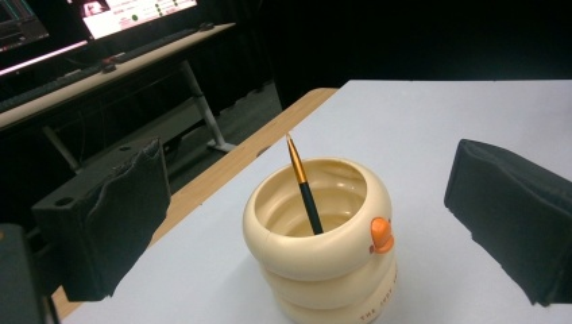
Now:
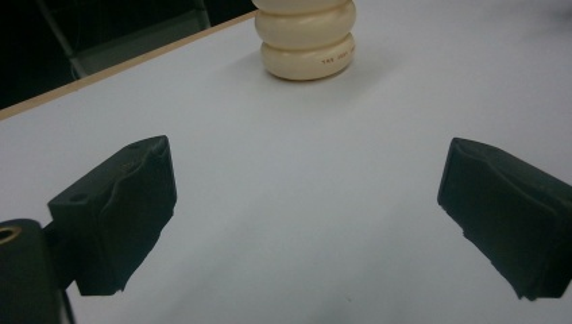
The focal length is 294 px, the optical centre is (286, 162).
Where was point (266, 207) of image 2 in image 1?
out of view
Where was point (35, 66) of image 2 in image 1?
[41, 186]
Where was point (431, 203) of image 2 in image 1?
out of view
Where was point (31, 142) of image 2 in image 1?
out of view
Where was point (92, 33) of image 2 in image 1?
[96, 140]
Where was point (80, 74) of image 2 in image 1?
hidden
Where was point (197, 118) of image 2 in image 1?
out of view
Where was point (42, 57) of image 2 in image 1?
[48, 175]
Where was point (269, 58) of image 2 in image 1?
[287, 309]
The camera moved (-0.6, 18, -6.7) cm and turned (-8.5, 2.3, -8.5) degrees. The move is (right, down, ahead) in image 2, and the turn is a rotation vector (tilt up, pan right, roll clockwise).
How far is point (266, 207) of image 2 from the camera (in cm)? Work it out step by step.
Same point in image 1: out of view, so can't triangulate
Estimated depth ≈ 18.5 cm
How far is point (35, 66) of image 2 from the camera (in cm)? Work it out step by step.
Same point in image 1: (41, 186)
Lens distortion: small
Without the rotation = (41, 186) rotated by (8.5, -2.3, 8.5) degrees = (21, 103)
Shift in y = 103 − 66 = 37 px
Pixels from centre = 103 − 162 = -59 px
Depth = (focal length × move down − pixels from centre × move ahead) ÷ shift = (294 × 18 − (-59) × (-6.7)) ÷ 37 = (5292 − 395.3) ÷ 37 = 4896.7 ÷ 37 = 132.3 cm
